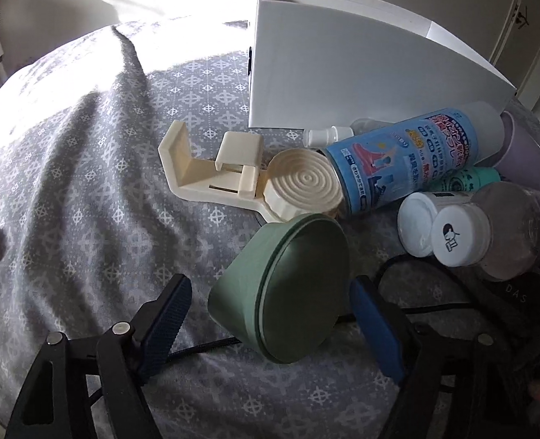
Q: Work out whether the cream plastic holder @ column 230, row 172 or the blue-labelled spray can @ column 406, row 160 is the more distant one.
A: I'd go with the cream plastic holder.
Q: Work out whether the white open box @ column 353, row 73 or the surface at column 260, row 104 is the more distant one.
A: I'd go with the surface at column 260, row 104.
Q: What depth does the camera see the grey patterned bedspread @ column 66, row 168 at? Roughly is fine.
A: Its depth is about 7 inches.
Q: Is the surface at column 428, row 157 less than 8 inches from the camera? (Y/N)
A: Y
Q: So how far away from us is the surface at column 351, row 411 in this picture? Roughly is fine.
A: The depth is 4 inches.
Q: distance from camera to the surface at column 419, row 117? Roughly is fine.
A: It's 6 inches away.
